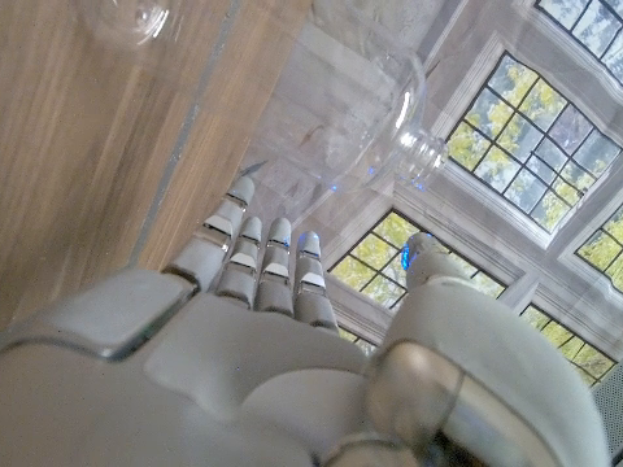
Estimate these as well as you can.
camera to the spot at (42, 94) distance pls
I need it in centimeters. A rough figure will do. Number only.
12
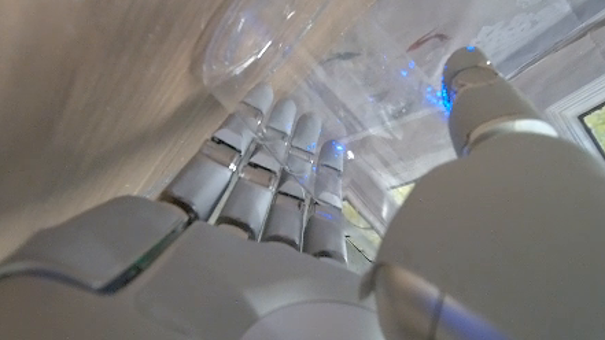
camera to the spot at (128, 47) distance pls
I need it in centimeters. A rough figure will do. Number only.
8
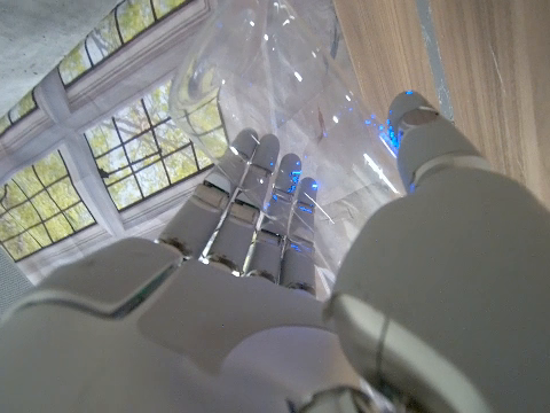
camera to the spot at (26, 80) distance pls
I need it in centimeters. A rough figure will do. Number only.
70
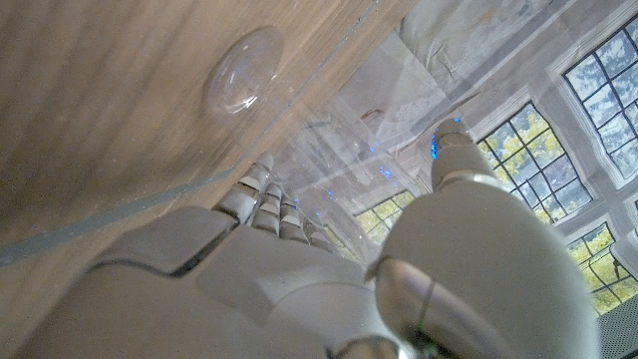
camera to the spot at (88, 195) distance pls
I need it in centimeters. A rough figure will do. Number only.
11
